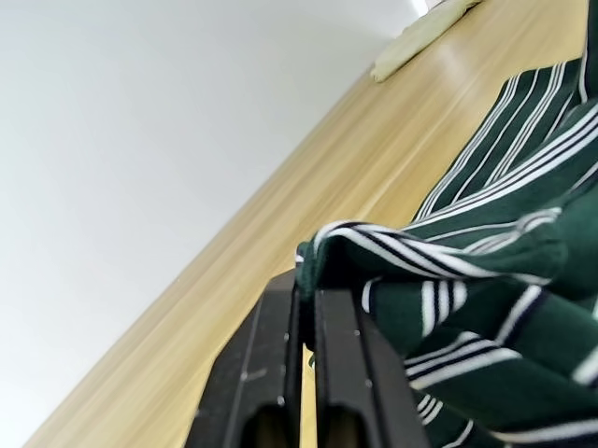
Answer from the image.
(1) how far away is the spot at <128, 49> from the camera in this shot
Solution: 475 mm
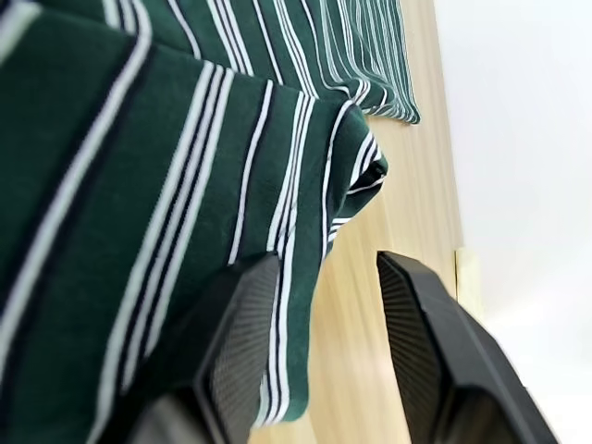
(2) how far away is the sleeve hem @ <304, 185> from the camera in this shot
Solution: 125 mm
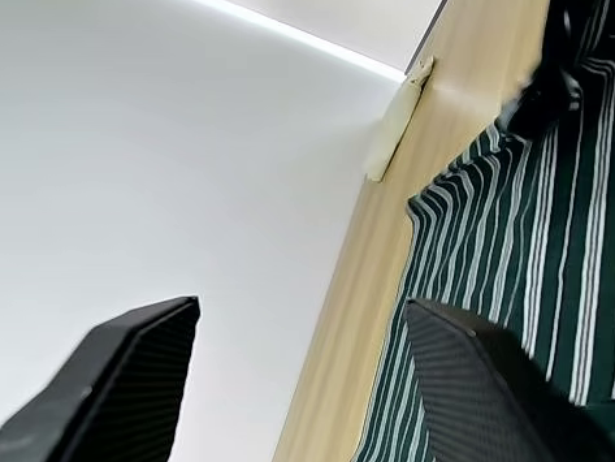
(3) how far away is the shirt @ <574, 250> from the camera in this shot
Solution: 199 mm
